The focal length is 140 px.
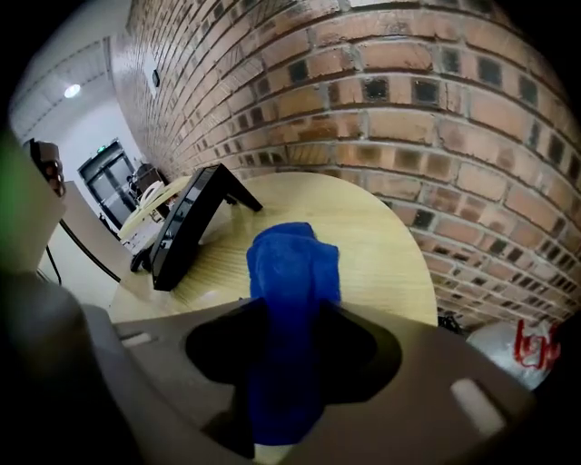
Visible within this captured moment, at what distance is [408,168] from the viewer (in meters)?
0.197

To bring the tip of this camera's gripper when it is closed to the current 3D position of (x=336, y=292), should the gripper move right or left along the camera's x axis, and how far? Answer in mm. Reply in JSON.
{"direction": "right", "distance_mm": 44}

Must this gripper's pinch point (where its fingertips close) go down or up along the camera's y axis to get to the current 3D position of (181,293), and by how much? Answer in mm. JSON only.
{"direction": "down", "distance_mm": 31}

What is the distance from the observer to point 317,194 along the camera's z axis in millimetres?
239

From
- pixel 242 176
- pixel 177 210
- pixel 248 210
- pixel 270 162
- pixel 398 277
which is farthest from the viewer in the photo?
pixel 242 176

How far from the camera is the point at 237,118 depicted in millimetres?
327

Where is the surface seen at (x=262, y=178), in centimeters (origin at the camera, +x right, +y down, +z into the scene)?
(-8.6, -15.9, 38.2)

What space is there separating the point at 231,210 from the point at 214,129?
0.402 m

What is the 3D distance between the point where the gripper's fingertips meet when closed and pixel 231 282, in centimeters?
7.7

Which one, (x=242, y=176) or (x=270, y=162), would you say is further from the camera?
(x=242, y=176)

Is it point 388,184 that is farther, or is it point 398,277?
point 388,184

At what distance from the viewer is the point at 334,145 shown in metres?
0.254

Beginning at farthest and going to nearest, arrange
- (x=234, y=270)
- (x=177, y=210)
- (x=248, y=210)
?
1. (x=248, y=210)
2. (x=177, y=210)
3. (x=234, y=270)

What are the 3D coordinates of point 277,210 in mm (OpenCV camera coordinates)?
(-26, -38, 233)

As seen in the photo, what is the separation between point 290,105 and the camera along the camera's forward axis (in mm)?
236

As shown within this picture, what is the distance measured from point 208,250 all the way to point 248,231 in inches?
2.92

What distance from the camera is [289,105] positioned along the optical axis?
0.777ft

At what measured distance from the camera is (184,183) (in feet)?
2.338

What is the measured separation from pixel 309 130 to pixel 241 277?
0.313 m

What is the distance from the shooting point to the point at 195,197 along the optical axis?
0.505 feet

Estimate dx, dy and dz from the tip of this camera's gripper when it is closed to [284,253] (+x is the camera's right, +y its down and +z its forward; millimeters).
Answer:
(1, -35, 4)

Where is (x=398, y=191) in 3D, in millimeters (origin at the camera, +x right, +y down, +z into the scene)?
(220, -86, 237)

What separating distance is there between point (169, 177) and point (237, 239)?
2.418m

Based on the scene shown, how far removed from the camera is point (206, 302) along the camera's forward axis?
0.437 ft

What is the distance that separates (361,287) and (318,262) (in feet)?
0.156

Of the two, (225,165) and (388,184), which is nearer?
(388,184)

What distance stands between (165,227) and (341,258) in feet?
0.891
